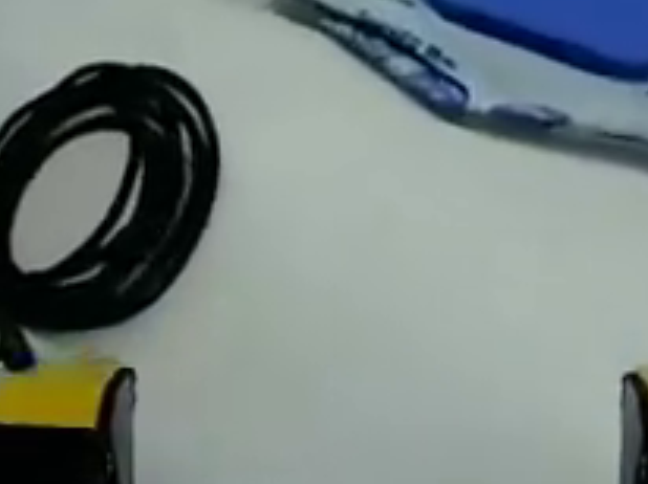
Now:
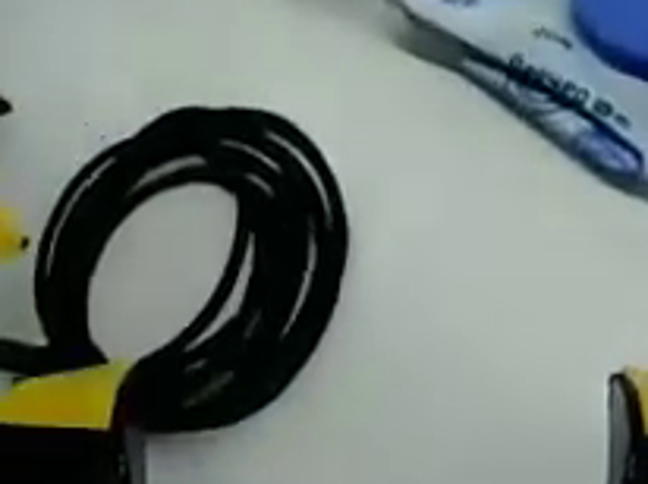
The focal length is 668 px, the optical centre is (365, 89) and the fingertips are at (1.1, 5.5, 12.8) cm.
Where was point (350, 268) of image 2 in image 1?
[221, 192]
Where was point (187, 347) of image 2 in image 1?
[86, 257]
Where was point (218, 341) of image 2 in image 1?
[111, 249]
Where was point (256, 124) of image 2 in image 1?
[151, 77]
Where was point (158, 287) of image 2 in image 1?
[66, 214]
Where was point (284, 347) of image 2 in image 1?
[164, 252]
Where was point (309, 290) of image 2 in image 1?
[185, 205]
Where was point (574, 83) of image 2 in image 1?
[409, 32]
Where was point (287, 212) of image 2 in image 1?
[172, 145]
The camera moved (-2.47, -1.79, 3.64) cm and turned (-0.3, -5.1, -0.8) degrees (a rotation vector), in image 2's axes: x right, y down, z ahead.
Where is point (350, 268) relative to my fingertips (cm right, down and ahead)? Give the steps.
In image 1: (221, 192)
Lens distortion: small
Without the rotation = (221, 192) rotated by (0.3, 5.1, 0.8) degrees = (281, 185)
Disparity in y = 185 - 268 = -83 px
Pixels from centre = 185 - 89 = 96 px
Depth = (focal length · move down - pixels from centre · move ahead) / disparity = (668 · (-1.79) - 96 · 3.64) / (-83) = (-1195.72 - 349.44) / (-83) = -1545.16 / (-83) = 18.6 cm
Right of the camera ≈ -0.4 cm
Down from the camera ≈ 5.2 cm
Offset = (right, down, depth) - fingertips = (-0.4, 5.2, 18.6) - (1.1, 5.5, 12.8) = (-1.5, -0.3, 5.8) cm
Between the fingers? no
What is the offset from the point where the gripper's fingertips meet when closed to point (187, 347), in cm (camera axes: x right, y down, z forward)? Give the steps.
In image 1: (86, 257)
Lens distortion: large, but it mostly cancels out here
Without the rotation = (86, 257) rotated by (0.3, 5.1, 0.8) degrees = (152, 245)
Disparity in y = 245 - 347 = -102 px
Pixels from centre = 245 - 89 = 156 px
Depth = (focal length · move down - pixels from centre · move ahead) / disparity = (668 · (-1.79) - 156 · 3.64) / (-102) = (-1195.72 - 567.84) / (-102) = -1763.56 / (-102) = 17.3 cm
Right of the camera ≈ -5.0 cm
Down from the camera ≈ 7.3 cm
Offset = (right, down, depth) - fingertips = (-5.0, 7.3, 17.3) - (1.1, 5.5, 12.8) = (-6.1, 1.8, 4.5) cm
Between the fingers? no
